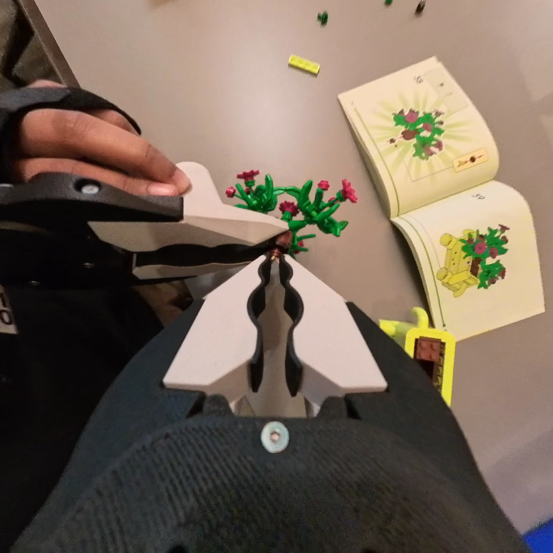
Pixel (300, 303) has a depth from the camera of 0.095 metres.
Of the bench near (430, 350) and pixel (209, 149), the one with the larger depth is pixel (209, 149).
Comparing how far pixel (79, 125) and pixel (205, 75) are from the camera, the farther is pixel (205, 75).
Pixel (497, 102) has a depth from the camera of 0.229 metres.
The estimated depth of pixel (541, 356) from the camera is 0.216 metres.
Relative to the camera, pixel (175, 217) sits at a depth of 0.108 metres.
